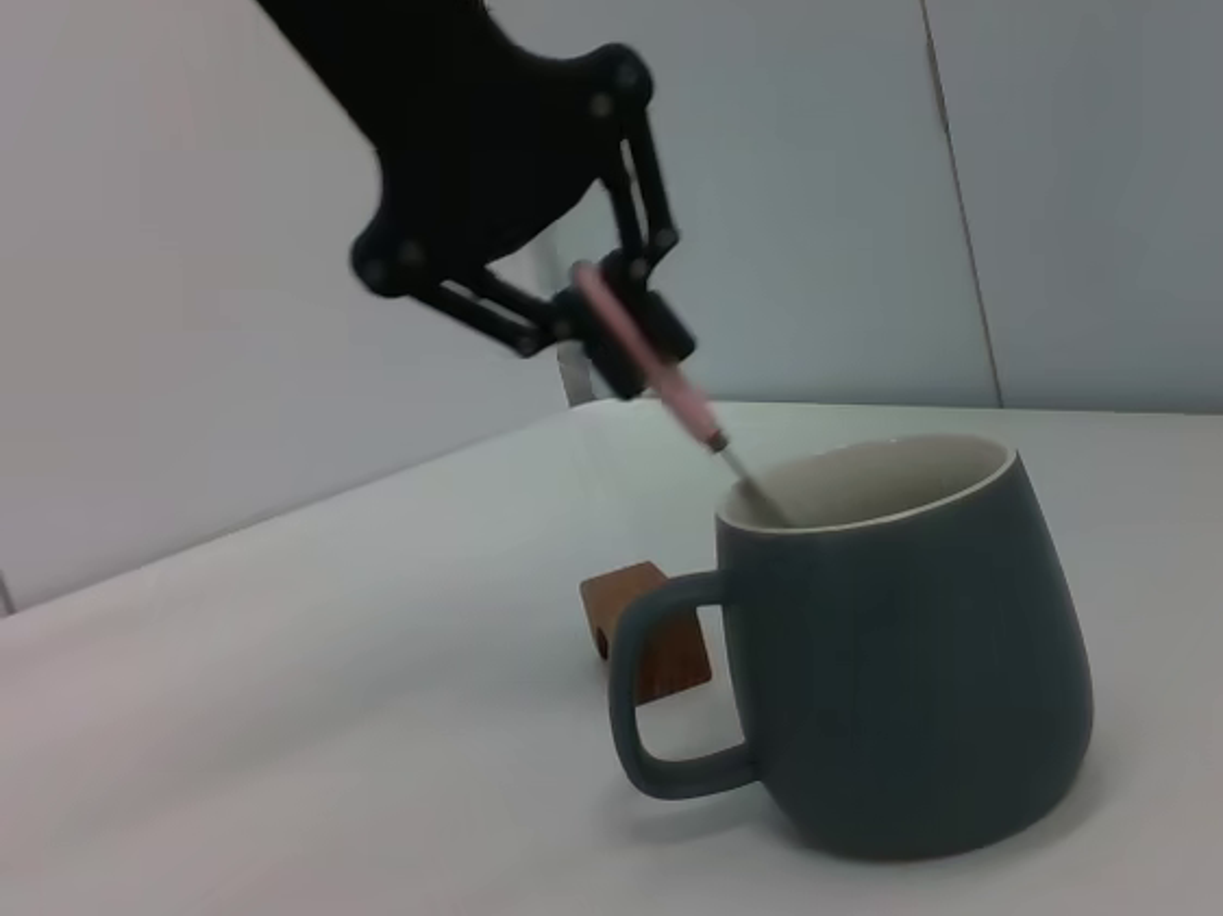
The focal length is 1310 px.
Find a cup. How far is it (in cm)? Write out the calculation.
Position in the image: (906, 642)
Endpoints: (609, 690), (1079, 625)
Apparent size = √((1079 - 609)² + (690 - 625)²) = 474 px
True size ≈ 12.1 cm
Depth = focal length × true size / apparent size = 1310 × 12.1 / 474 = 33.4 cm
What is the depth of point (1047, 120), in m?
0.65
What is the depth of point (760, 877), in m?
0.34
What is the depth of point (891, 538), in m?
0.31
